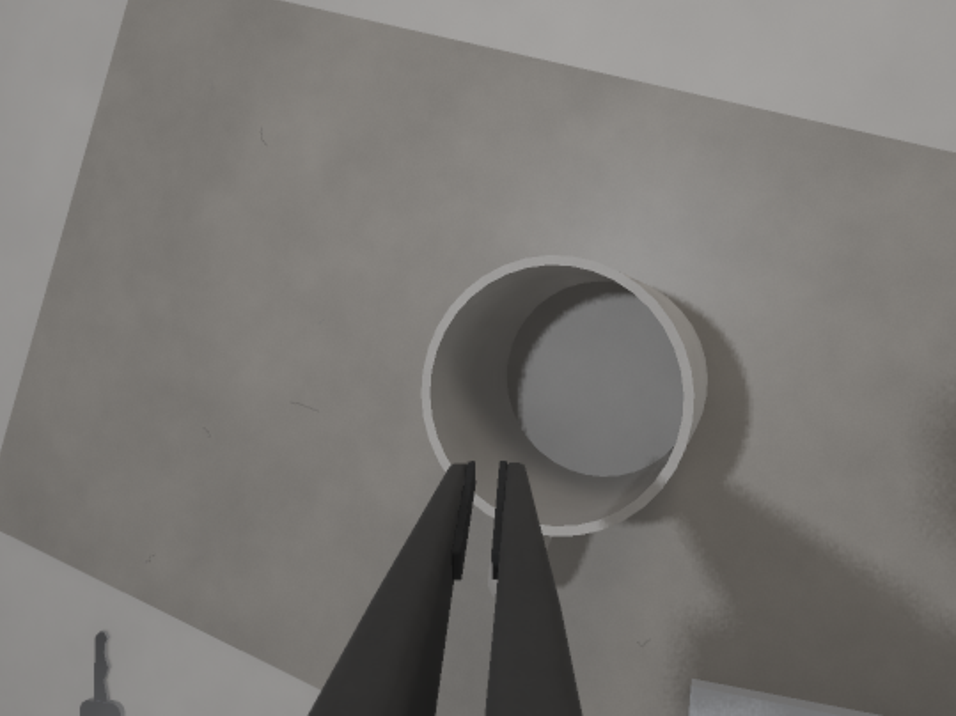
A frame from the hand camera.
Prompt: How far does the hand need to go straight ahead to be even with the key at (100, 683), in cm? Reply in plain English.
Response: Looks like 18.2 cm.

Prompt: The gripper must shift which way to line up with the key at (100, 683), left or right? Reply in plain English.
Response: Should be left.

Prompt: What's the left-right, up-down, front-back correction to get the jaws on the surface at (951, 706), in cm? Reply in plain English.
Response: That's 16.2 cm to the right, 13.6 cm down and 9.8 cm forward.

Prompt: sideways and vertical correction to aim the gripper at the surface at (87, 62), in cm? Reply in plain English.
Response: Roughly 21.8 cm to the left and 10.1 cm up.

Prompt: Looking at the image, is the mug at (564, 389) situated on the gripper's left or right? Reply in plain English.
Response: Right, as far as I can tell.

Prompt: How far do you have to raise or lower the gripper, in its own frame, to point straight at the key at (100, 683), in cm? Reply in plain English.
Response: A correction of 19.5 cm down.

